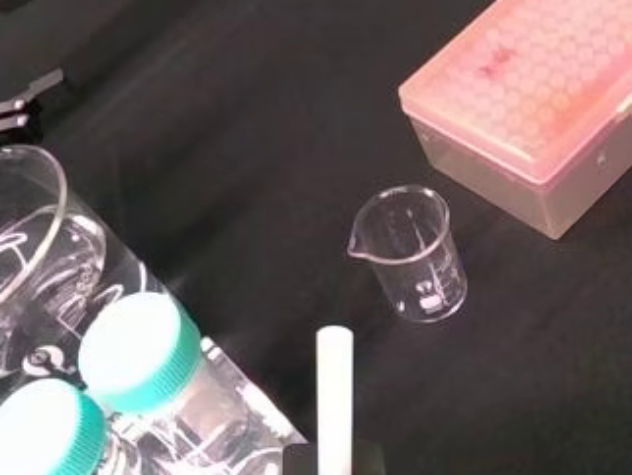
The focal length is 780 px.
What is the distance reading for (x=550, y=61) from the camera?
0.325 meters

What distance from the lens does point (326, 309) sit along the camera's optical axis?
1.181 feet

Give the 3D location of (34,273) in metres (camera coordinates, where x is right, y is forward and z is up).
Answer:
(-0.100, 0.271, -0.013)

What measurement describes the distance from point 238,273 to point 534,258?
0.145m

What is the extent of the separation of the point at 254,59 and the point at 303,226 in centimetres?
15.3

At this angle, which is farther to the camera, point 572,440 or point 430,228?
point 430,228

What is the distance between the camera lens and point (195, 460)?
0.839ft

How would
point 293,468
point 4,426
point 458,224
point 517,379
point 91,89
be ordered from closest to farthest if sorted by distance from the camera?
1. point 293,468
2. point 4,426
3. point 517,379
4. point 458,224
5. point 91,89

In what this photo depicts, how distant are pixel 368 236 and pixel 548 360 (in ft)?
0.280

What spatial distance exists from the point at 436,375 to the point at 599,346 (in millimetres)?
64

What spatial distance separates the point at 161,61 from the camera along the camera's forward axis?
536mm

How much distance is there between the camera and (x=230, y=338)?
37.0cm

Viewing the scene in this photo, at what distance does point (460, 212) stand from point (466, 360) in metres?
0.076

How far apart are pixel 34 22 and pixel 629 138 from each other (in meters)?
0.517

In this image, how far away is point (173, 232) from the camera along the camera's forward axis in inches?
16.90

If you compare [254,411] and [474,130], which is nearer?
[254,411]

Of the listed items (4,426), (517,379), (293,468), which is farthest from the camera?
(517,379)

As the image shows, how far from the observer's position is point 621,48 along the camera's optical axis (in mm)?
316

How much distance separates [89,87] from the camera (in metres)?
0.553

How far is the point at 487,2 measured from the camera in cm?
44.3

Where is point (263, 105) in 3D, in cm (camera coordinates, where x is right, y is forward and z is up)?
(-3.2, 46.4, 8.1)

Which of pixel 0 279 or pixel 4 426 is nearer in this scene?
pixel 4 426

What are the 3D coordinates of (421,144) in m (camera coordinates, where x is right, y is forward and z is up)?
(0.054, 0.398, 0.048)
